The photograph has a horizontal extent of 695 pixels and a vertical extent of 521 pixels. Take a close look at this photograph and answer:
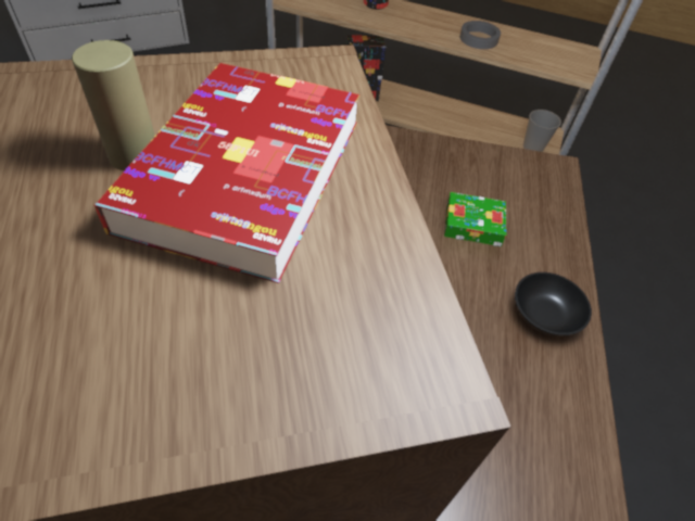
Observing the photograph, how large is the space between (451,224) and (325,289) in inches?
18.96

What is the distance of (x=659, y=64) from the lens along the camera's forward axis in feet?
7.680

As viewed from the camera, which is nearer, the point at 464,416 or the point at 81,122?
the point at 464,416

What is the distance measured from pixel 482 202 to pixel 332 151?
47.8 cm

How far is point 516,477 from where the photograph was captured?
0.567m

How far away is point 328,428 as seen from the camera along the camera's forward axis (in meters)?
0.263

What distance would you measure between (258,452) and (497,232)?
58.4cm

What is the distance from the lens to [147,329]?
29.2 cm

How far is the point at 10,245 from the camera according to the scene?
32.2cm

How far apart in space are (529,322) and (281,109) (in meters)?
0.438

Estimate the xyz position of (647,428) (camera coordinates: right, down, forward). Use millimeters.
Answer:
(716, 400, 1249)

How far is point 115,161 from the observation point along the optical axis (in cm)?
36.4

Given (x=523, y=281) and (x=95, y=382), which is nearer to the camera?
(x=95, y=382)

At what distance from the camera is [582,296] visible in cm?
69.4

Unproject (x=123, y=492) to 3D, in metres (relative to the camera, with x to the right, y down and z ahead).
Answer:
(-0.102, 0.105, 0.238)

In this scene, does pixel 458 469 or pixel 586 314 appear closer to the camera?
pixel 458 469

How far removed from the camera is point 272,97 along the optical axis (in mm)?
392
